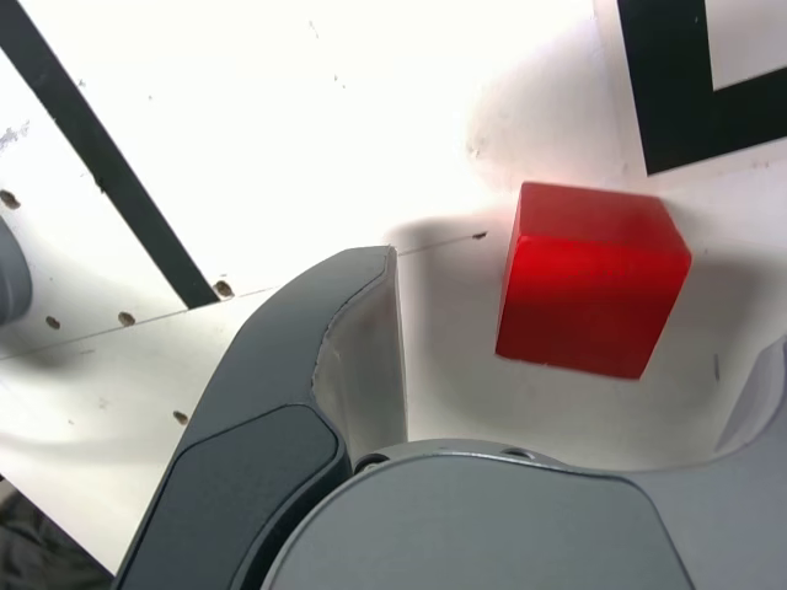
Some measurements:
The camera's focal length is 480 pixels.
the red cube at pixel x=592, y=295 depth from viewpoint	117 mm
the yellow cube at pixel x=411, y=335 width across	Yellow cube not visible
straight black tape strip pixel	x=111, y=172
